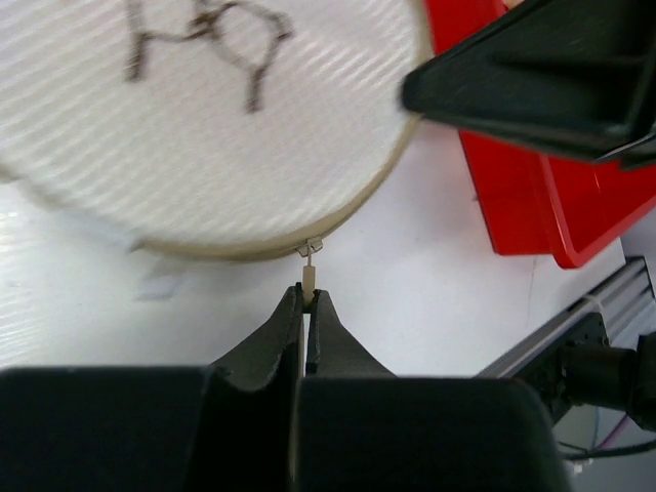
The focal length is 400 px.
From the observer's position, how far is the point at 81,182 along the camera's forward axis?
0.372ft

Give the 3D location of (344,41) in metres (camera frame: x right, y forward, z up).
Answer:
(0.007, 0.146, 0.076)

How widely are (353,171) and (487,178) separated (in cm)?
27.0

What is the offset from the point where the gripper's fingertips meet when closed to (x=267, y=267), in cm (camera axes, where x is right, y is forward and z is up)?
(-3.3, 11.5, 0.6)

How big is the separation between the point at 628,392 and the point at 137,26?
1.534 feet

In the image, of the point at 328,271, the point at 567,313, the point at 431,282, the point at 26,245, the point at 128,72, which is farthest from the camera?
the point at 567,313

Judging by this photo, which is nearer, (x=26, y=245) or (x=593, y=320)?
(x=26, y=245)

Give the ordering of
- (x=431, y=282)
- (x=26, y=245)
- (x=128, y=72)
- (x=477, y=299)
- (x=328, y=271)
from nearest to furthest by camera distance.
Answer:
(x=128, y=72)
(x=26, y=245)
(x=328, y=271)
(x=431, y=282)
(x=477, y=299)

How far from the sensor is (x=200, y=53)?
0.406 feet

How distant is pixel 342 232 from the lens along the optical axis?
300 mm

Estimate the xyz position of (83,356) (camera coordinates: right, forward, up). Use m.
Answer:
(-0.124, 0.203, -0.055)

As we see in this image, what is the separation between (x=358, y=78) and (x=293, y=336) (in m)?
0.10

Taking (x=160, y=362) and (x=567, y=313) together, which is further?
(x=567, y=313)

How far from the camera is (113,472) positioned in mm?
29

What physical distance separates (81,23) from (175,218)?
0.06m

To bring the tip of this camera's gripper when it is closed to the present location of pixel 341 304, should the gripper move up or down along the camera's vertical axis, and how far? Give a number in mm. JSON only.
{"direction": "down", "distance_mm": 23}

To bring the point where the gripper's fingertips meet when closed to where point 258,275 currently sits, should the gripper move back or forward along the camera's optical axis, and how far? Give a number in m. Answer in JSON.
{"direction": "forward", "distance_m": 0.111}

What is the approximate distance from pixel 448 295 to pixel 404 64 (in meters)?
0.24

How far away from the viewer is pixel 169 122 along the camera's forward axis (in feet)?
0.40

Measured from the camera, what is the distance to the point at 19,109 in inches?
4.23

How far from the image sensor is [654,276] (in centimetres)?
60.2

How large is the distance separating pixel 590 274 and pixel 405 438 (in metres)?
0.59

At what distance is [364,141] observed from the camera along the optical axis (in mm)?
149

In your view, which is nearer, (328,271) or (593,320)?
(328,271)

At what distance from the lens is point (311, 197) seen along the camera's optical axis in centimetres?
14.0

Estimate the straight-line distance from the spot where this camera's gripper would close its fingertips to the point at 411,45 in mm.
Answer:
107

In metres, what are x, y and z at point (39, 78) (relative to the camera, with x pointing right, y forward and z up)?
(-0.078, 0.108, 0.046)
